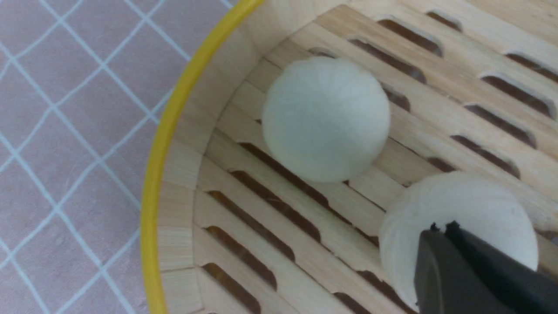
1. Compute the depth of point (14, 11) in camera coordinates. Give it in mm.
238
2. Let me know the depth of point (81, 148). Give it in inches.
8.2
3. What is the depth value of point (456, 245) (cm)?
10.9
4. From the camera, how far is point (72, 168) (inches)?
8.2
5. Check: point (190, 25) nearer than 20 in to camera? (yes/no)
yes
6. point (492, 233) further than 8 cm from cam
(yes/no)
yes
